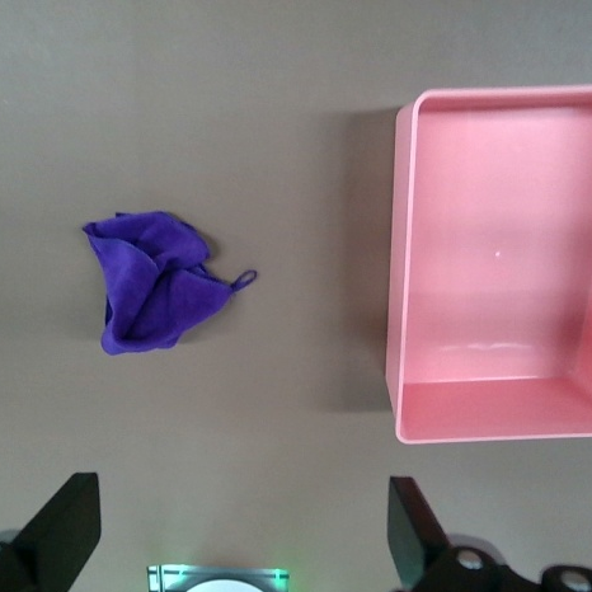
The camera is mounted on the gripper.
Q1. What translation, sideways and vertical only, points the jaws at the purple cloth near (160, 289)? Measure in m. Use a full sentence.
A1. The gripper is lined up with the purple cloth once it moves 0.106 m to the left and 0.040 m up.

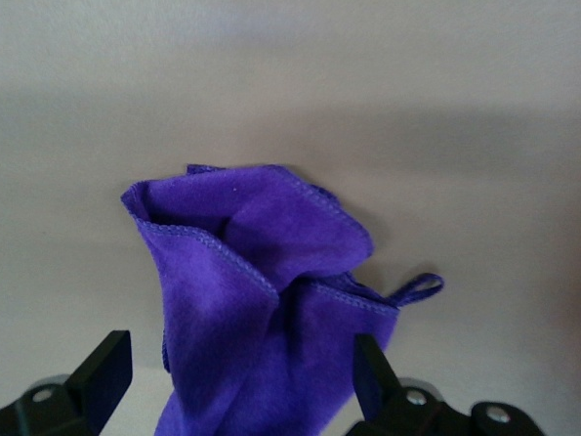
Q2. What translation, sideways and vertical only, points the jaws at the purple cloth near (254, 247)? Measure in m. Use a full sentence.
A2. The gripper is lined up with the purple cloth once it moves 0.003 m to the right and 0.034 m up.

